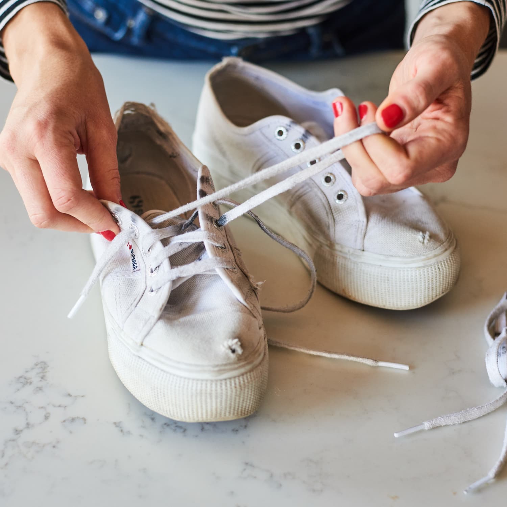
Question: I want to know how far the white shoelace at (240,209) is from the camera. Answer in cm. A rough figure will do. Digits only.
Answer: 52

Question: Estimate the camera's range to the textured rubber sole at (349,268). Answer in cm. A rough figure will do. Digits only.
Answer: 60

